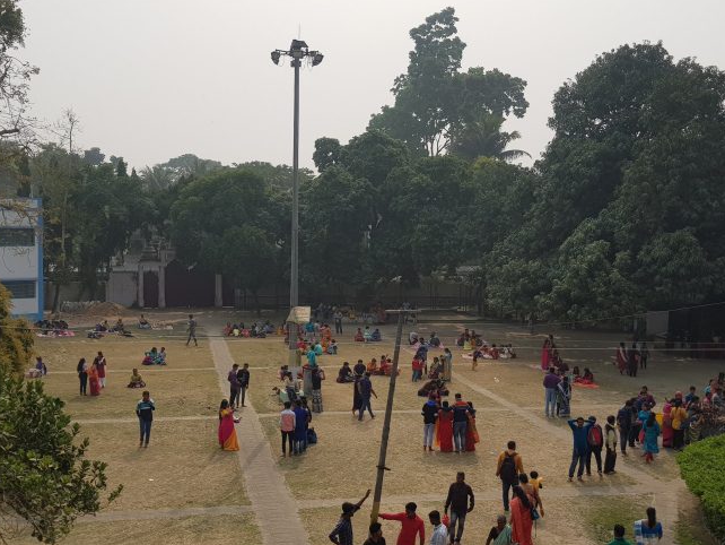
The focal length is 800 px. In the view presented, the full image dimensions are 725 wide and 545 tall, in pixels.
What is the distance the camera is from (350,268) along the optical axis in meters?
48.5

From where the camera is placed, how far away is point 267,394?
25.5 metres

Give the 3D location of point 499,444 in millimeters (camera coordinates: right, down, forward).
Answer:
(3338, 4190, 19329)

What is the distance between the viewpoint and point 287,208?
51.2 metres

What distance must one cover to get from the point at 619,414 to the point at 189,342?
23113 millimetres

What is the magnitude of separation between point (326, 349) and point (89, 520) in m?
21.6

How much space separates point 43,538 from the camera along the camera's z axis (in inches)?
330

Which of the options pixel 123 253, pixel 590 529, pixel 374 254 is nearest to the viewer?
pixel 590 529

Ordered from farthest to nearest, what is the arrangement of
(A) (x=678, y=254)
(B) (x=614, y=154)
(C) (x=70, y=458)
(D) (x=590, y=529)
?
(B) (x=614, y=154)
(A) (x=678, y=254)
(D) (x=590, y=529)
(C) (x=70, y=458)

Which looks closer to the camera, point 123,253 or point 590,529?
point 590,529

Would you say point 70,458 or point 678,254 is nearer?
point 70,458

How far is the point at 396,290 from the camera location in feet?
175

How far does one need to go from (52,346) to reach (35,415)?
2831 centimetres

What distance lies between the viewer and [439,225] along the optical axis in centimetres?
4668

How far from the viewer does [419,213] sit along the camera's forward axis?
1884 inches

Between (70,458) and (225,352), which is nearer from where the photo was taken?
(70,458)

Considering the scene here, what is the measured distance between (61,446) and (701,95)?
30357mm

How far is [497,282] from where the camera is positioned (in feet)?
121

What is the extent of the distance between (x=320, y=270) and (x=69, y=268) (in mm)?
16447

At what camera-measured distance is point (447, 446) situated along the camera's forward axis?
1847 cm

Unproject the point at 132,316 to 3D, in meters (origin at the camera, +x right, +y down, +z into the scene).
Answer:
(-14.11, 2.68, 49.18)

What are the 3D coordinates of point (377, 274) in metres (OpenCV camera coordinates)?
(0.92, 0.11, 48.11)

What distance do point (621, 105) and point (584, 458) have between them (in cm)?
2556
